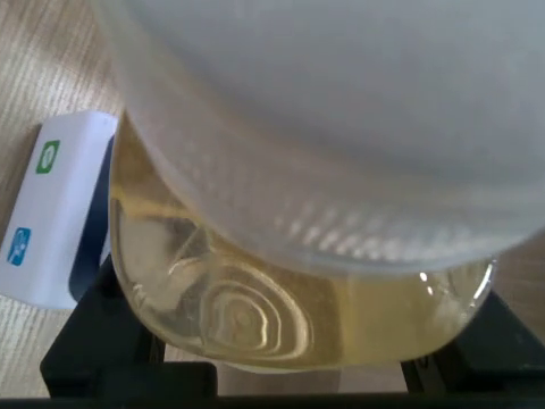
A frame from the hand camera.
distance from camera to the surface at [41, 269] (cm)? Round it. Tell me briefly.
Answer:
Roughly 14 cm from the viewpoint.
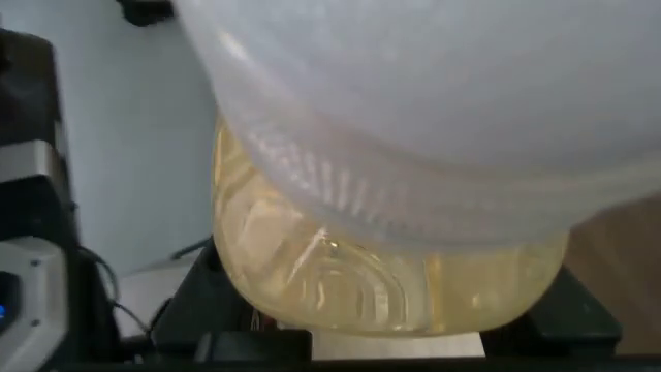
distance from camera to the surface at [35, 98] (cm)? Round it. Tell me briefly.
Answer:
Roughly 55 cm from the viewpoint.
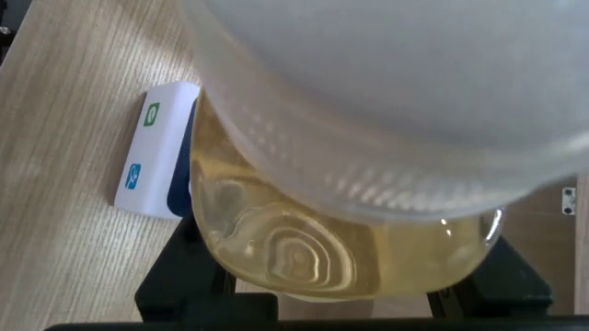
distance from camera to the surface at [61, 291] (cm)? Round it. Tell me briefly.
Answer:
Roughly 19 cm from the viewpoint.
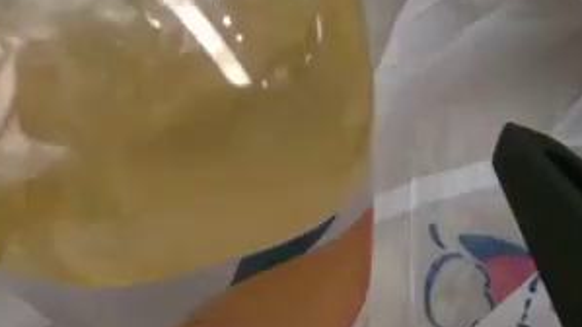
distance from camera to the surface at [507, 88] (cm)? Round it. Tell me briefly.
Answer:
Roughly 23 cm from the viewpoint.
